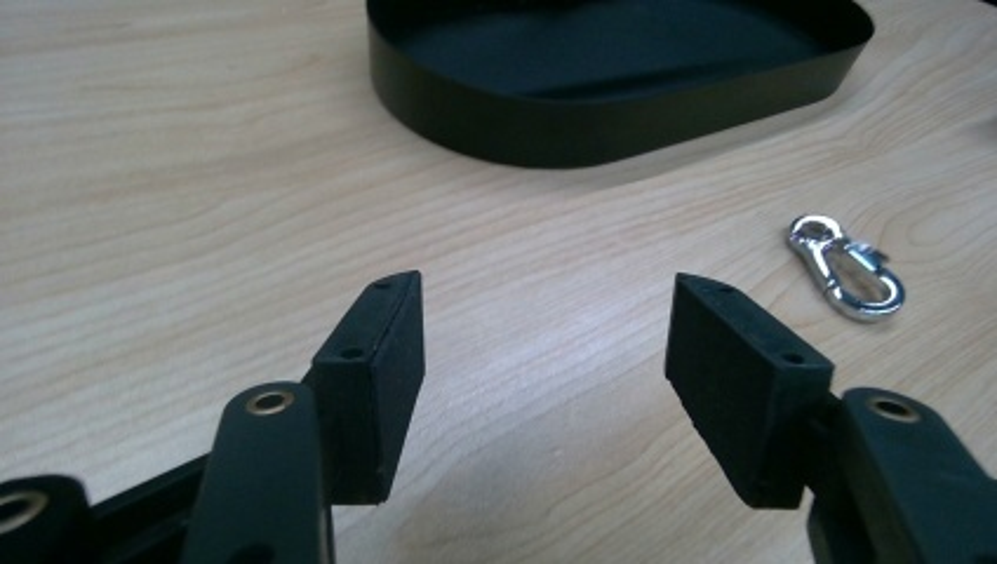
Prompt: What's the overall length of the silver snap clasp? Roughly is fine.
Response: About 5cm

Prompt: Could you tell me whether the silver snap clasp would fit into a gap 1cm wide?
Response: No

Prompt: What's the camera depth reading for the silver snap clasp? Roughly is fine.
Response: About 19cm

